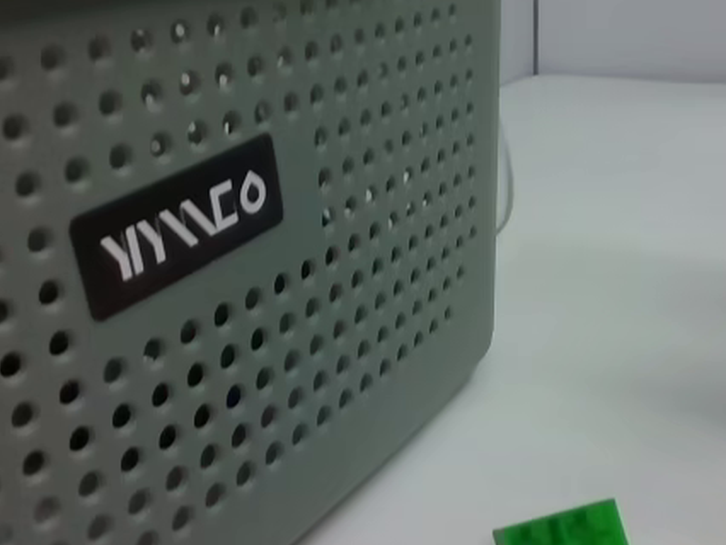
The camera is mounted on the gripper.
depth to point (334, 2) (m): 0.25
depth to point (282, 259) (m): 0.25
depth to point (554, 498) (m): 0.30
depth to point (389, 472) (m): 0.31
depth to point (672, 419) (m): 0.33
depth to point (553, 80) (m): 0.85
